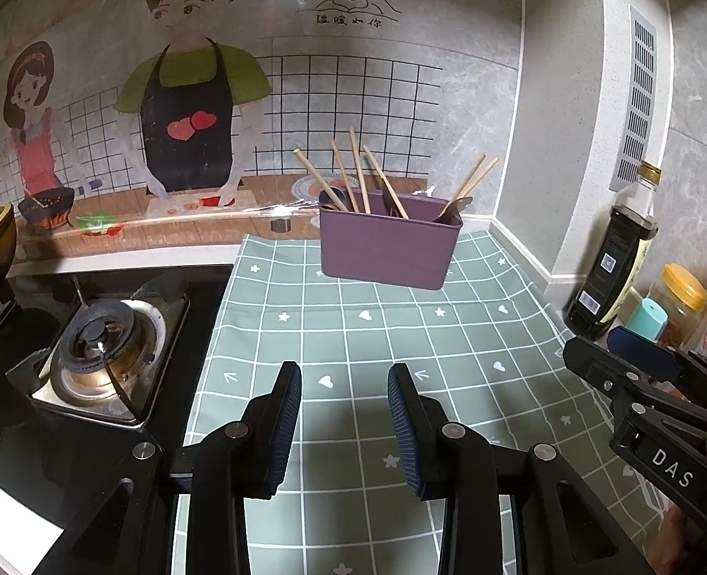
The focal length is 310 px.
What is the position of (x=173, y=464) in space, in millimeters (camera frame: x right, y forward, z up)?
(-46, 62, -46)

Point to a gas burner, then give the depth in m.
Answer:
(98, 346), 0.260 m

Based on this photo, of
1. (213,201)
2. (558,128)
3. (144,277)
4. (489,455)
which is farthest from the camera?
(213,201)

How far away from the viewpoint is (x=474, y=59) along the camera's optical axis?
37.3 cm

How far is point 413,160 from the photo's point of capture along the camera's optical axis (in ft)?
1.553

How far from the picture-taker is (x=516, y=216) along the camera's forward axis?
0.477 metres

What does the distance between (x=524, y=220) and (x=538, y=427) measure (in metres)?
0.333

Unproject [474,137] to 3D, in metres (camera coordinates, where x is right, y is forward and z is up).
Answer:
(0.205, 0.455, 0.251)

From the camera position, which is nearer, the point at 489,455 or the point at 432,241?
the point at 489,455

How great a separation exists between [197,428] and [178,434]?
0.021 metres

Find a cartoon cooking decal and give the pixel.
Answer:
(188, 97)

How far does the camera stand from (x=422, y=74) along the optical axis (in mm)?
388

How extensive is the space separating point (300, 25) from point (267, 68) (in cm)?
8.3

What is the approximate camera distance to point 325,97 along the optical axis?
15.76 inches

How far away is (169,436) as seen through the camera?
0.226m

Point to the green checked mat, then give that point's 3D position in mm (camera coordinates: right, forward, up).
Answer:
(367,351), at (16, 340, -70)

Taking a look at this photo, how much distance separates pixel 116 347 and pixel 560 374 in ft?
1.672

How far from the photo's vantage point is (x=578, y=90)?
0.273m

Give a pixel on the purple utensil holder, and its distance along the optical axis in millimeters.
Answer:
(389, 250), 409 millimeters

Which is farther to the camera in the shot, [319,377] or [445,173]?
[445,173]

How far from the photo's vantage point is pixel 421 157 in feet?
1.548
